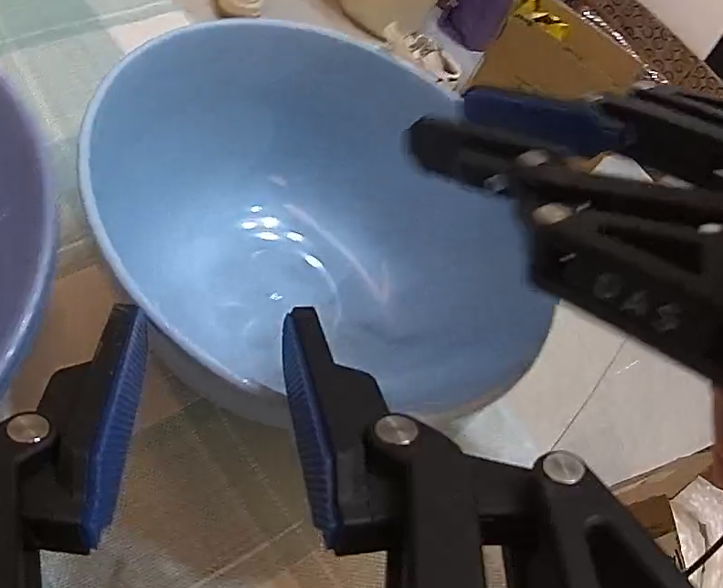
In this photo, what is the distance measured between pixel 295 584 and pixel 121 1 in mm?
432

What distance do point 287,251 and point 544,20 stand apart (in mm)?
1221

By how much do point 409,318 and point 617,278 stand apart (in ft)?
0.569

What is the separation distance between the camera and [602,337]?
52.12 inches

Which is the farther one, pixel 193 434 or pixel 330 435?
pixel 193 434

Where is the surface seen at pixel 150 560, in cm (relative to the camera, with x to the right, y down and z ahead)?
(-8.2, 12.0, 21.4)

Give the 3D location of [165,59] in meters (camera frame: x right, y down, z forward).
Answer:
(-0.083, -0.100, 0.217)

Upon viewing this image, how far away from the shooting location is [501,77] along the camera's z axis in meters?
1.323

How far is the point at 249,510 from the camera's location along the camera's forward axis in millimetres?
243

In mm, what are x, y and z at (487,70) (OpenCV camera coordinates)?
(343, -542, 1335)

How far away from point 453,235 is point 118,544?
20.4 centimetres

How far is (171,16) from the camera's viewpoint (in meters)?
0.391

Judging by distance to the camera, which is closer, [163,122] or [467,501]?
[467,501]

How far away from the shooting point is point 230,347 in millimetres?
231

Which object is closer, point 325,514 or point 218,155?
point 325,514

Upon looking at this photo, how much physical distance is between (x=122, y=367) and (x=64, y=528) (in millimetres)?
39

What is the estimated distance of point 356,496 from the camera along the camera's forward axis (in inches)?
3.24

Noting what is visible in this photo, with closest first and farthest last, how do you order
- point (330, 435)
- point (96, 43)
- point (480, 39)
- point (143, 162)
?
point (330, 435) < point (143, 162) < point (96, 43) < point (480, 39)

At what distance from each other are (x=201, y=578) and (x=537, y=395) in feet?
3.415

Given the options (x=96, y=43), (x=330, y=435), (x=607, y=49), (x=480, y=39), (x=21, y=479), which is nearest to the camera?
(x=21, y=479)

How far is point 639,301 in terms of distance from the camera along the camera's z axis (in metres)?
0.087

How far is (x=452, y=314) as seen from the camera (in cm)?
25.3

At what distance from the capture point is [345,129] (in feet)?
0.911
